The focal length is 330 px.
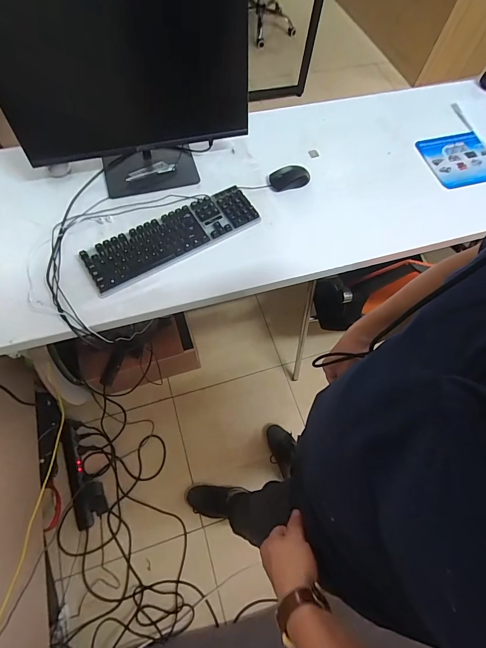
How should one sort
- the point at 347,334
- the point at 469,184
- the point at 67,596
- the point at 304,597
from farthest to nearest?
the point at 67,596 → the point at 469,184 → the point at 347,334 → the point at 304,597

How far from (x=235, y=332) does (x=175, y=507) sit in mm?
757

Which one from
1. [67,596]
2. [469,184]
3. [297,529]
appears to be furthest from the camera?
[67,596]

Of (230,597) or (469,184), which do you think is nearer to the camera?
(469,184)

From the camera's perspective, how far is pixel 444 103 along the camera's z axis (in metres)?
1.062

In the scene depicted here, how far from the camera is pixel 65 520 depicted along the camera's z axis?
116.1 centimetres

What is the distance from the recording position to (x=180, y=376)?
56.46 inches

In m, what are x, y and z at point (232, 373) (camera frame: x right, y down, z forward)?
(-0.049, 0.224, 1.475)

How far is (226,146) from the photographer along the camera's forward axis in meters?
0.941

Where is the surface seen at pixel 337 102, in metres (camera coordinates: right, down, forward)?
(0.304, -0.711, 1.053)

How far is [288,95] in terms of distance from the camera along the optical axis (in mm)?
2329

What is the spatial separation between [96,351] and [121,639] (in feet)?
3.086

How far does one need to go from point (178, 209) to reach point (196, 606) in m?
1.288

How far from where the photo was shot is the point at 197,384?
1441 mm

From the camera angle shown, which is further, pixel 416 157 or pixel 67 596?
pixel 67 596

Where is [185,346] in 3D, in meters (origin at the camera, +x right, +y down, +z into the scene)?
(-0.222, 0.086, 1.259)

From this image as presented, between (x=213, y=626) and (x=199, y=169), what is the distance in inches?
57.62

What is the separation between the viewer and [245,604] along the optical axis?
1.131 m

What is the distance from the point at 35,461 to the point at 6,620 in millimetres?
409

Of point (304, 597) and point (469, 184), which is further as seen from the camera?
point (469, 184)

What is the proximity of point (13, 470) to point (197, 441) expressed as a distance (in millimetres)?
625

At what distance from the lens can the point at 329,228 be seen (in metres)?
0.934

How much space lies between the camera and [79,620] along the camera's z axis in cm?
108.1
